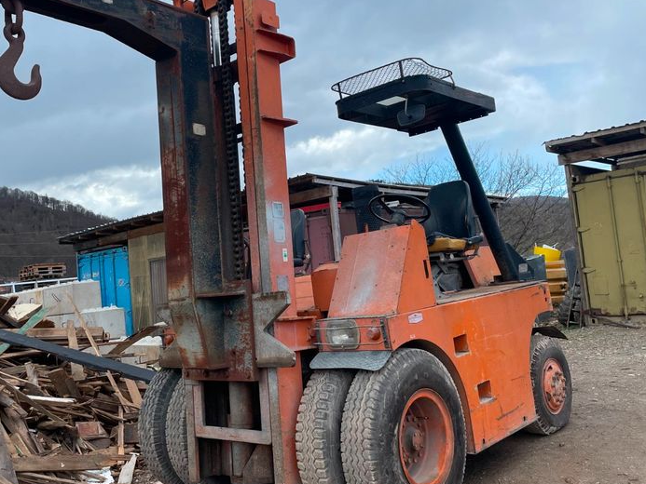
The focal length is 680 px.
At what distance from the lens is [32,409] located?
6.00m

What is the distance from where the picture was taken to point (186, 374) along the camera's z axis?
433 cm

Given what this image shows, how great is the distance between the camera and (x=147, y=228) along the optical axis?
19736 mm

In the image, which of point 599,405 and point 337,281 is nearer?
point 337,281

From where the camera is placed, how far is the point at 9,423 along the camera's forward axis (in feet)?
18.3

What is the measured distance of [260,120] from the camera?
4.09 metres

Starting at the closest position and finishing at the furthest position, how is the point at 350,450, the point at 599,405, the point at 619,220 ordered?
the point at 350,450 < the point at 599,405 < the point at 619,220

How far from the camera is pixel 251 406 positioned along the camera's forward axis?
427 cm

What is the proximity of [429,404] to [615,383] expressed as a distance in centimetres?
495

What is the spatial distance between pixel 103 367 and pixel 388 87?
434 centimetres

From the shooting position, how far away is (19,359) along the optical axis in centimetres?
749

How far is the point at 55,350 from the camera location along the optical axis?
24.2 ft

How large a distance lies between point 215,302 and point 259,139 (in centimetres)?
103

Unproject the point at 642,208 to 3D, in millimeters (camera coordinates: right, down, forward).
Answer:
(6152, -664, 13575)

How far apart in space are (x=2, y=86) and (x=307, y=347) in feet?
7.28

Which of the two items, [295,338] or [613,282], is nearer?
[295,338]

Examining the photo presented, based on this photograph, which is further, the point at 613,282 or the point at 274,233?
the point at 613,282

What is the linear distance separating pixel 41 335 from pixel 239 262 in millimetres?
5090

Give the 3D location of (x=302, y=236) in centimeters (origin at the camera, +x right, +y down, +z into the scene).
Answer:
(-17, -4, 547)

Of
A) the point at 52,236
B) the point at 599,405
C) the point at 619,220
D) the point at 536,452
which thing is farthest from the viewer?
the point at 52,236

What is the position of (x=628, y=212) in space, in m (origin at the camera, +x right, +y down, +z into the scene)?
(5.97, -0.58, 13.77)

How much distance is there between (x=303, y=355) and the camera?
4.26 metres

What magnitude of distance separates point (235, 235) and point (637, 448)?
3.72m
